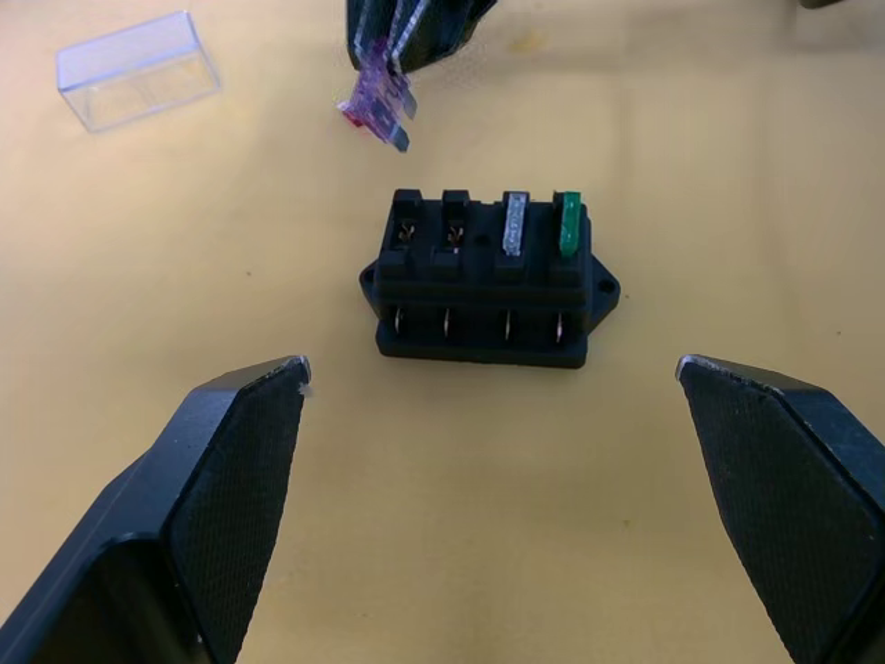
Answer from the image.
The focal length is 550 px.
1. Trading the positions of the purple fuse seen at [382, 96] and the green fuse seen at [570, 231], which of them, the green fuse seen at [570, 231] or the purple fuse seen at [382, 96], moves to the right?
the purple fuse
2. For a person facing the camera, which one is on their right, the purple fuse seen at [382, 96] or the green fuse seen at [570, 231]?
the purple fuse
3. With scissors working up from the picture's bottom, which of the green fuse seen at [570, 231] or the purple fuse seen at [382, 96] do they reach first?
the green fuse
